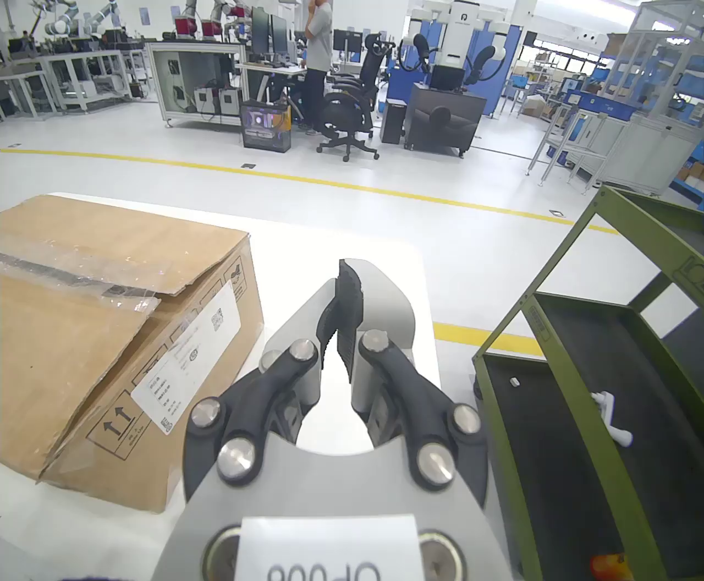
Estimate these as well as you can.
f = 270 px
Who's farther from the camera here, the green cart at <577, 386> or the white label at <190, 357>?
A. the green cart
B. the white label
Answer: A. the green cart
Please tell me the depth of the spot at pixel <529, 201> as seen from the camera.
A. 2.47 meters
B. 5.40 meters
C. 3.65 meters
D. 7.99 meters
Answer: A. 2.47 meters
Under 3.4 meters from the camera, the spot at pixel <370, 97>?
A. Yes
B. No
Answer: A. Yes
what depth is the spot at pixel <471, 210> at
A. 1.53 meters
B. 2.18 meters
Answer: B. 2.18 meters
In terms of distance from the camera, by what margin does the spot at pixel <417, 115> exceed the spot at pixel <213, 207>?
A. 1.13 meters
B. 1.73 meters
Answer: A. 1.13 meters
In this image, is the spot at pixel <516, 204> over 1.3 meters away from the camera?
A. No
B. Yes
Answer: B. Yes
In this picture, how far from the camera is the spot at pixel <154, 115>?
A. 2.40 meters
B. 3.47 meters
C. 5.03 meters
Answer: B. 3.47 meters
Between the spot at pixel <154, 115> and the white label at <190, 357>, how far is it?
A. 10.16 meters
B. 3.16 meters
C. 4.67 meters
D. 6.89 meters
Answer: C. 4.67 meters
